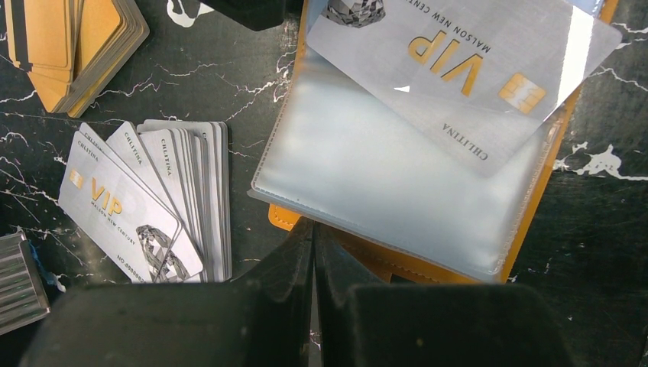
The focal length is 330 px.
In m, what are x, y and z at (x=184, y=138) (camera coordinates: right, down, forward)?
(-0.064, -0.023, 0.159)

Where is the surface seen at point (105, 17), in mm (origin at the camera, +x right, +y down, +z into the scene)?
(-109, -86, 167)

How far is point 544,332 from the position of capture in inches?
1.19

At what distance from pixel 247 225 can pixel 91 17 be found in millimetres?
136

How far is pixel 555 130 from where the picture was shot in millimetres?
104

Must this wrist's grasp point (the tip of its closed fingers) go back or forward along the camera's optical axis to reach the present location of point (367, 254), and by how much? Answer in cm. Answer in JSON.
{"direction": "back", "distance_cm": 1.8}

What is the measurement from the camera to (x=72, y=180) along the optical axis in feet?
0.63

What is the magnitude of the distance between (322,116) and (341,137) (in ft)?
0.04

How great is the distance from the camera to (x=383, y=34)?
11.8cm

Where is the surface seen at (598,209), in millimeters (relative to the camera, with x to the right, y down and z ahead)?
(96, 8, 112)

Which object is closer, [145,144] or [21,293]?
[145,144]

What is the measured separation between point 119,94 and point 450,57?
0.18m

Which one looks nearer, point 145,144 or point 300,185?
point 300,185

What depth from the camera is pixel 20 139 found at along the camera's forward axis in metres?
0.24

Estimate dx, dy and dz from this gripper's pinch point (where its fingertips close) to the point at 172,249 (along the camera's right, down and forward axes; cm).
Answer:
(-7.3, 1.5, 2.0)

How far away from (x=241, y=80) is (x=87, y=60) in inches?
3.63

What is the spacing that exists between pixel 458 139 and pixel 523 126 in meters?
0.02

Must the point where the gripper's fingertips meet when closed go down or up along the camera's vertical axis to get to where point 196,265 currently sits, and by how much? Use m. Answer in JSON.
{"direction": "down", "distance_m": 0.022}

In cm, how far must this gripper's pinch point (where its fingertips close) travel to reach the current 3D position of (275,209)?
2.3

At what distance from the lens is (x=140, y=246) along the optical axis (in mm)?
177

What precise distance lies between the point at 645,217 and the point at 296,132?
123 millimetres

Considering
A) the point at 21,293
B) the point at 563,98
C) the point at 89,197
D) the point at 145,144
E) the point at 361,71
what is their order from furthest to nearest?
1. the point at 21,293
2. the point at 89,197
3. the point at 145,144
4. the point at 361,71
5. the point at 563,98

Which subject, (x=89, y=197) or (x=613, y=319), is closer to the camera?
(x=613, y=319)

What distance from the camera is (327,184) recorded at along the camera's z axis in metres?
0.13

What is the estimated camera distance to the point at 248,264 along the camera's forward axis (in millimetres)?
176

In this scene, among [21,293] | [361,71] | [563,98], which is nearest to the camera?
[563,98]

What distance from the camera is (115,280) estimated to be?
226 millimetres
